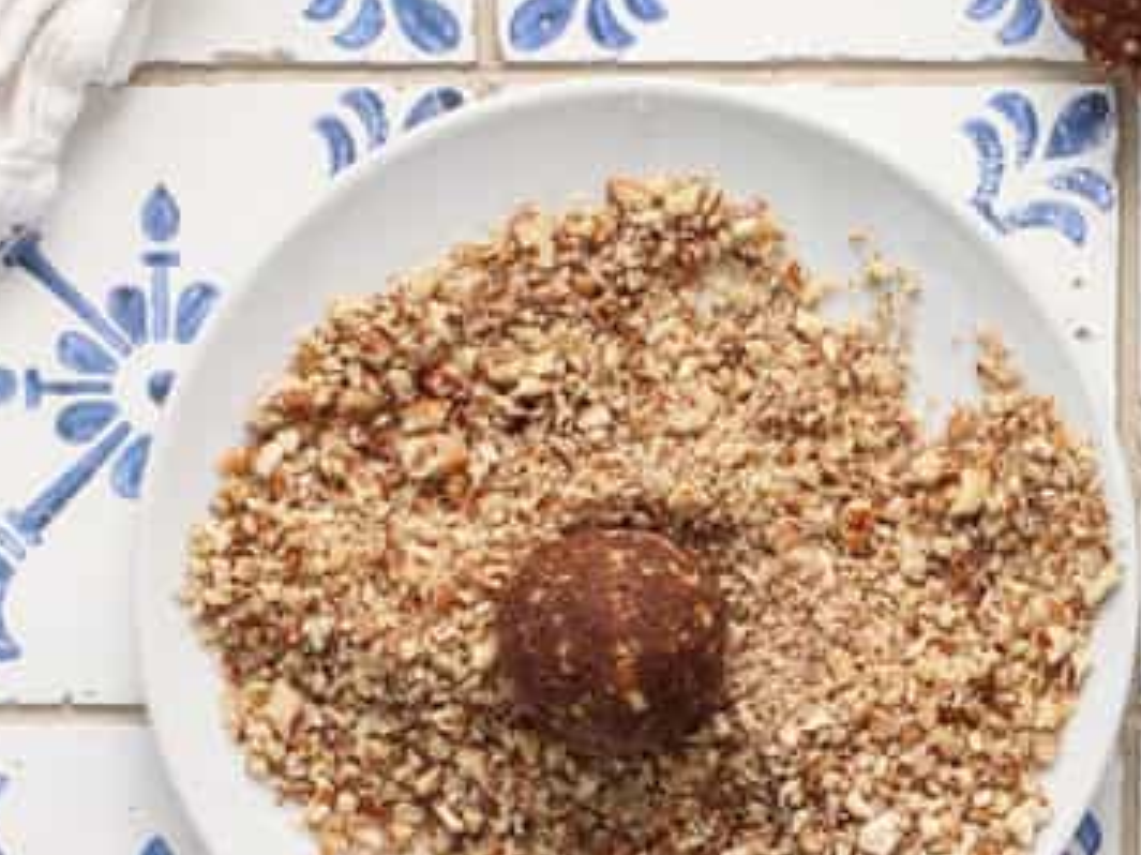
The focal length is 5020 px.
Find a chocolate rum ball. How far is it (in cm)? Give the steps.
Location: (612, 638)
Endpoints: (531, 548), (692, 731)
Apparent size = √((692 − 531)² + (731 − 548)²) = 244 px
True size ≈ 3.6 cm
Depth = focal length × true size ÷ apparent size = 5020 × 3.6 ÷ 244 = 74.1 cm
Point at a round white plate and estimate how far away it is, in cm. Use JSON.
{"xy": [403, 236], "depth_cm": 77.2}
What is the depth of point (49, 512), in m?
0.790
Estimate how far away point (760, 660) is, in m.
0.767
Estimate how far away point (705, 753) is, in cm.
76.6
